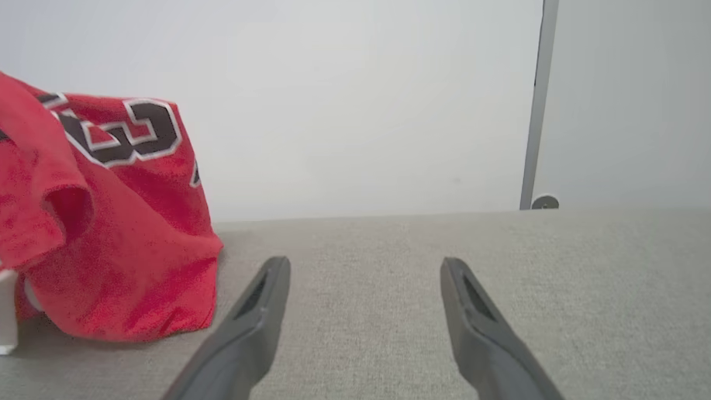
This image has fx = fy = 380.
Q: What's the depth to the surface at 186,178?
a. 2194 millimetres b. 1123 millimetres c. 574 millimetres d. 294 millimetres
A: d.
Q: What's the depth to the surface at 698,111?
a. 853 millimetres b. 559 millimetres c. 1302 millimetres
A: b.
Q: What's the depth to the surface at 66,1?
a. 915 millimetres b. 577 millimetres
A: b.
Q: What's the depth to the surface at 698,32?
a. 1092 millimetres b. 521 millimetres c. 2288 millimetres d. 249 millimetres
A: b.
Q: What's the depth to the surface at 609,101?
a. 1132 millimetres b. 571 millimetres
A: b.
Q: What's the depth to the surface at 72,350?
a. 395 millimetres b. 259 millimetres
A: b.
